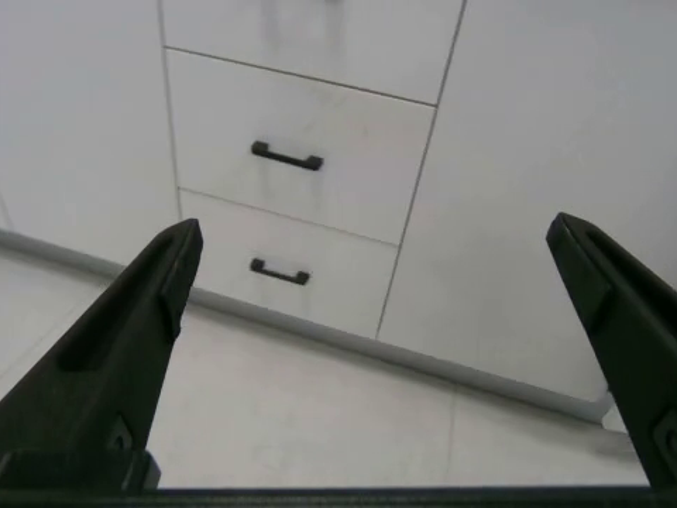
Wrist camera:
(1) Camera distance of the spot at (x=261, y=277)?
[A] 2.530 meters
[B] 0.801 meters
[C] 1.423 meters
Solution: [B] 0.801 meters
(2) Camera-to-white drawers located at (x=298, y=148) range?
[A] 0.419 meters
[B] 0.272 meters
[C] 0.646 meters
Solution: [C] 0.646 meters
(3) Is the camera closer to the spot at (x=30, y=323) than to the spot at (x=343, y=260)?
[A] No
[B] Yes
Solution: [A] No
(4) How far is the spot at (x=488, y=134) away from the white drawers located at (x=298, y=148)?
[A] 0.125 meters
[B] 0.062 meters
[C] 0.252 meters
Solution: [C] 0.252 meters
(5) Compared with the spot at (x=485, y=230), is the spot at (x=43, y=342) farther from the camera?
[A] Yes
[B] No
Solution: [A] Yes
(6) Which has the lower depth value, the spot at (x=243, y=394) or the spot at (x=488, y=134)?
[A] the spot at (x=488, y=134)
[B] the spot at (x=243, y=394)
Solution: [A] the spot at (x=488, y=134)
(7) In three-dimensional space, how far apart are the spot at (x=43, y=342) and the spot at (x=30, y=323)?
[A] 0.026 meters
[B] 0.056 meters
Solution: [B] 0.056 meters
